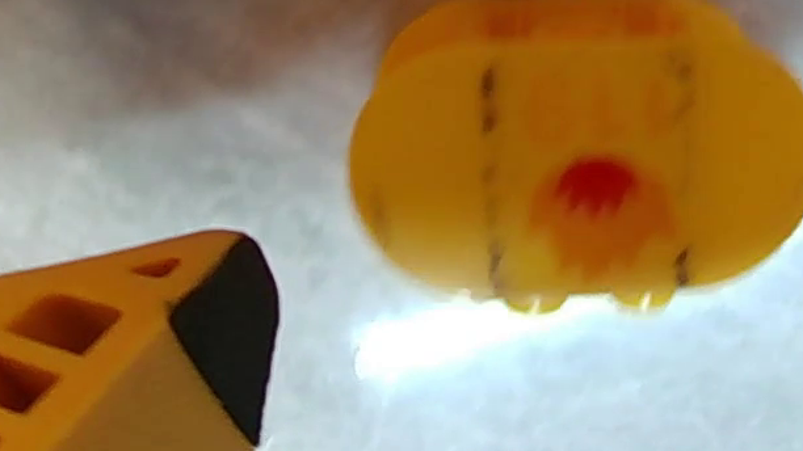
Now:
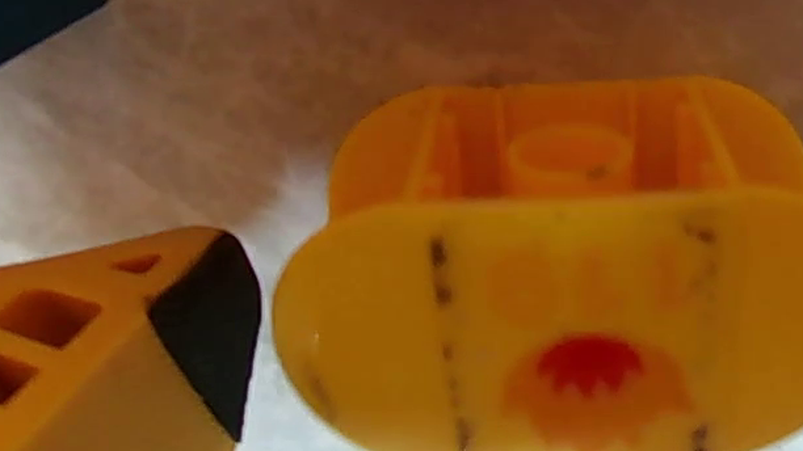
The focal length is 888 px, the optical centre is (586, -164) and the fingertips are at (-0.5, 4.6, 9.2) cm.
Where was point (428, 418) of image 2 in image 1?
[468, 239]
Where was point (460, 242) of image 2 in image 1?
[505, 73]
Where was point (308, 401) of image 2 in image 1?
[369, 228]
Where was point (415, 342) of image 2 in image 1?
[463, 165]
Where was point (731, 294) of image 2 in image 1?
[705, 125]
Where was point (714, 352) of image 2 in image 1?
[692, 177]
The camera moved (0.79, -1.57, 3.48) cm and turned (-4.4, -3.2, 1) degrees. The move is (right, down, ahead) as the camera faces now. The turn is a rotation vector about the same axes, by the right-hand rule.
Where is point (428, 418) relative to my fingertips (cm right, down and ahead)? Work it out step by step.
Match in image 1: (468, 239)
Lens distortion: too large to triangulate
Depth by eye: about 7.5 cm
Right of the camera: about -1.6 cm
Down from the camera: about 6.0 cm
From the fingertips = (right, down, depth) - fingertips = (-1.6, 6.0, 7.5) - (-0.5, 4.6, 9.2) = (-1.1, 1.4, -1.7) cm
Between the fingers? yes
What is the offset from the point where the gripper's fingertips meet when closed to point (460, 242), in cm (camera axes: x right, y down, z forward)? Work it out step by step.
Match in image 1: (505, 73)
Lens distortion: too large to triangulate
Depth by eye: about 7.4 cm
Right of the camera: about -1.1 cm
Down from the camera: about 3.7 cm
From the fingertips = (right, down, depth) - fingertips = (-1.1, 3.7, 7.4) - (-0.5, 4.6, 9.2) = (-0.6, -0.9, -1.8) cm
Between the fingers? maybe
